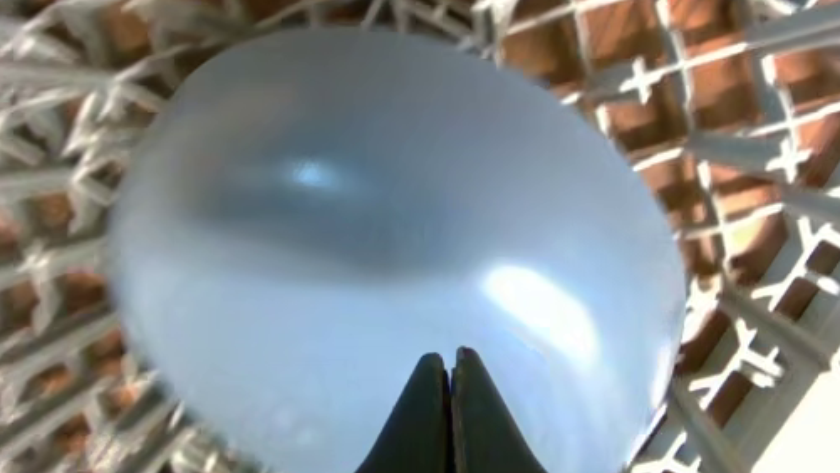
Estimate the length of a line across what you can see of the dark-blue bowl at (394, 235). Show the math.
Actual size ≈ 17.8 cm
Edge pixels: (109, 265), (681, 265)
Size in pixels = 681 - 109 = 572 px
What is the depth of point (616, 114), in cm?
26.1
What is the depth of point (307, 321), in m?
0.15
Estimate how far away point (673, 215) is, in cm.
26.3
